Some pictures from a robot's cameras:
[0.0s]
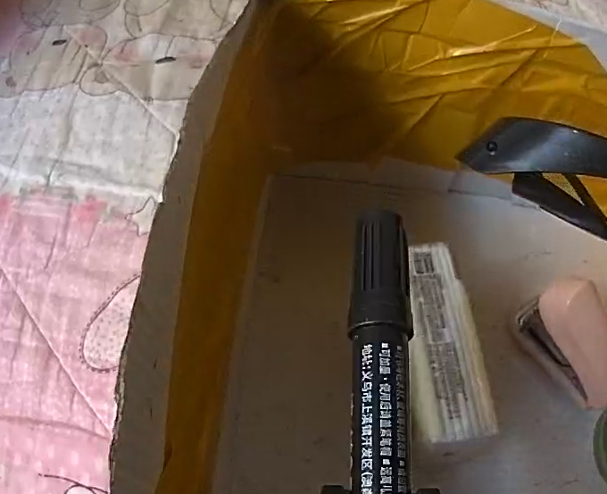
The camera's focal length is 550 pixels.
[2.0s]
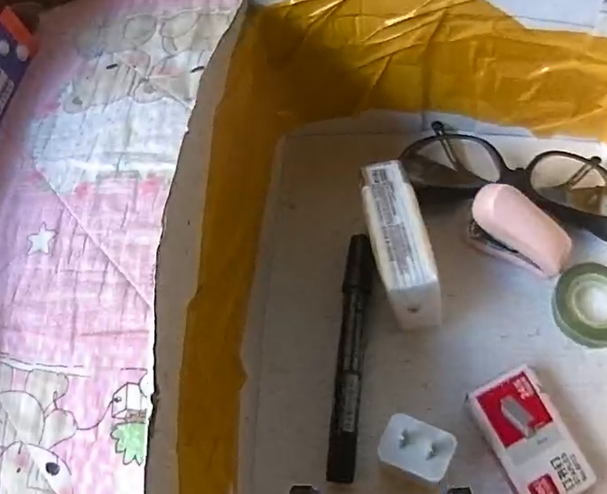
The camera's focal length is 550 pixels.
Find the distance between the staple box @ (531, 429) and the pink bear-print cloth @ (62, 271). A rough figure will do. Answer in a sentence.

It comes to 30 cm.

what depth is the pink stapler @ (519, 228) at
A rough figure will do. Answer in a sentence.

The pink stapler @ (519, 228) sits about 27 cm away.

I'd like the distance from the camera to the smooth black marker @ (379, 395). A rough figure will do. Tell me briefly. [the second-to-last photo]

Approximately 12 cm.

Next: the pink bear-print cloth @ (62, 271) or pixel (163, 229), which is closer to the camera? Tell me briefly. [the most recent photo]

Going with pixel (163, 229).

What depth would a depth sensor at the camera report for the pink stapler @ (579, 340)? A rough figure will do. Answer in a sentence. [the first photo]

Its depth is about 20 cm.

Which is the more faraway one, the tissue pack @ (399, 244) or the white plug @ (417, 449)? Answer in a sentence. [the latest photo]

The tissue pack, it's more distant.

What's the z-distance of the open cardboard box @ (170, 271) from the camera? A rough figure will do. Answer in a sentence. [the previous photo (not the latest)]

It's roughly 14 cm from the lens.

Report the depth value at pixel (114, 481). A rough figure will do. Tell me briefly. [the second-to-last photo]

Roughly 9 cm from the viewpoint.

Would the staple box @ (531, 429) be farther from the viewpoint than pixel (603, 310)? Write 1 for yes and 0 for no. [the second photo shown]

0

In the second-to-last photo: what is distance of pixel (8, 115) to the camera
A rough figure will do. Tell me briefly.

Roughly 31 cm from the viewpoint.

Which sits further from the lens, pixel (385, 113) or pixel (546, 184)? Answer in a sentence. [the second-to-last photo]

That would be pixel (385, 113).

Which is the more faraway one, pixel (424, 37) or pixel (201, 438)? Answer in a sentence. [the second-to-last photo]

That's pixel (424, 37).

